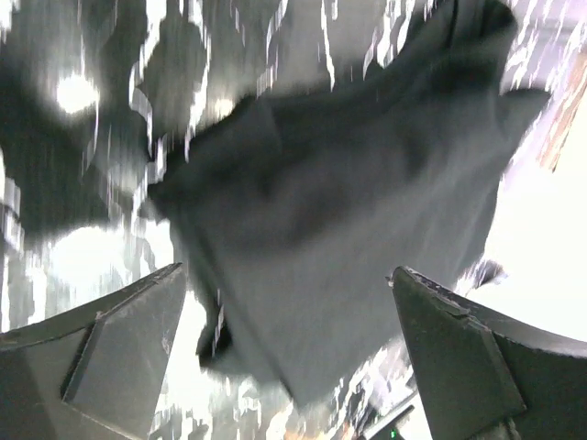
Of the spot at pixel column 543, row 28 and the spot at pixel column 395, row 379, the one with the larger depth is the spot at pixel column 395, row 379.
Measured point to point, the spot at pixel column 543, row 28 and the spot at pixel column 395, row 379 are 50.5cm apart.
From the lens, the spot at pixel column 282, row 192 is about 17.8cm away.
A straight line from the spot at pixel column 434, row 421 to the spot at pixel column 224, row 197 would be 12.1cm long.
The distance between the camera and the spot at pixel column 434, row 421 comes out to 10.6cm.
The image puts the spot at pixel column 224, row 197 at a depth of 16.9cm.
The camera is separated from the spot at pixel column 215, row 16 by 13.8cm.
